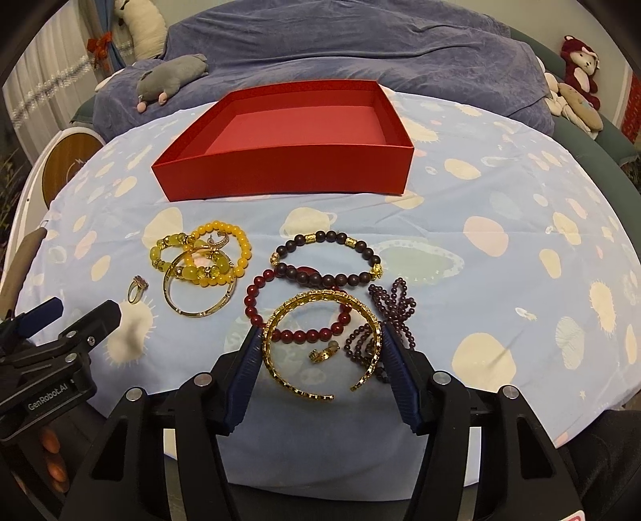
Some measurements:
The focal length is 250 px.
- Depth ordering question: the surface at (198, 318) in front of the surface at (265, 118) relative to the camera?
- Yes
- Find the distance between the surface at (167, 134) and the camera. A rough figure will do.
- 0.36 meters
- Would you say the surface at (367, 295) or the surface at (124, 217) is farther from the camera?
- The surface at (124, 217)
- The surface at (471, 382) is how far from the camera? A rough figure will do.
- 0.12 meters
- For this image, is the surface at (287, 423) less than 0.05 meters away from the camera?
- No
